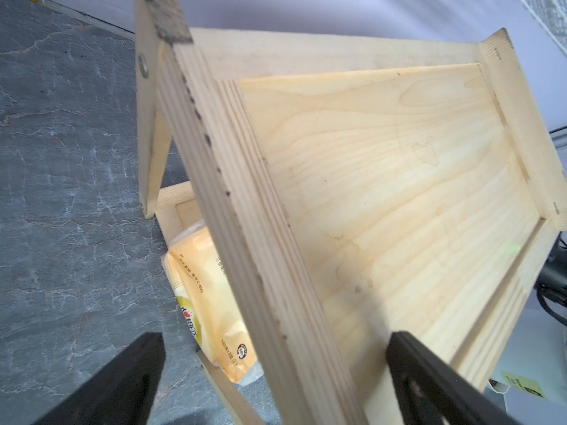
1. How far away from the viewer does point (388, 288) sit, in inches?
Around 4.1 in.
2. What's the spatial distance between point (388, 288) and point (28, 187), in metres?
Around 0.300 m.
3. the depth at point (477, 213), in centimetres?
Around 16.6 cm.
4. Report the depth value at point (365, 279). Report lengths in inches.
Around 3.9 in.
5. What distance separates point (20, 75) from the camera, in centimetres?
Around 21.6 cm.
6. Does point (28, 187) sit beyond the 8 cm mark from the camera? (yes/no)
Yes.
